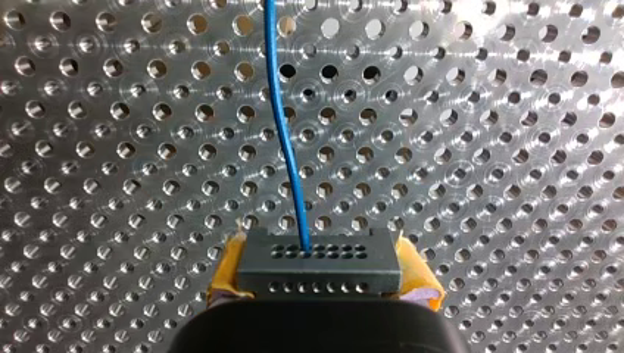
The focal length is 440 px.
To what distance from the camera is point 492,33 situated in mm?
204

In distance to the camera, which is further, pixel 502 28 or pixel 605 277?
pixel 605 277

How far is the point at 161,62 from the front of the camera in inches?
8.18

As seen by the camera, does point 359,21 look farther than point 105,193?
No

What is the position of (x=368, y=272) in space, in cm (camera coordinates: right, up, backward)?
(1.3, -2.0, -10.3)

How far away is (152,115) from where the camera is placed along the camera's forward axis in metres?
0.215

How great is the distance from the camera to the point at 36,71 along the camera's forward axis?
8.08 inches

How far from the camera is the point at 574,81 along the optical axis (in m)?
0.219

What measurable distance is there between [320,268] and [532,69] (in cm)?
16.6

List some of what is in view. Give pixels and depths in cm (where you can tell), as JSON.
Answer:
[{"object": "blue cable", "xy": [286, 133]}, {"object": "dark grey connector", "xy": [320, 261], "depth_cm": 10.6}]

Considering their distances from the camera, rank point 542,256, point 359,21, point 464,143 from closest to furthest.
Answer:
point 359,21 < point 464,143 < point 542,256

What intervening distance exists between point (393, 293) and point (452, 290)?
0.173 m

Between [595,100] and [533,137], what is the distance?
0.109 ft

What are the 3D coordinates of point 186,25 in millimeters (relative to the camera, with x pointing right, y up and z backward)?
(-57, 73, -199)

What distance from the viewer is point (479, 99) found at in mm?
218

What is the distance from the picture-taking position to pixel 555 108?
22.0cm

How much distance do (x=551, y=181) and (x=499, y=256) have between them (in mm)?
52

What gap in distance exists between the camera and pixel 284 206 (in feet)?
0.782
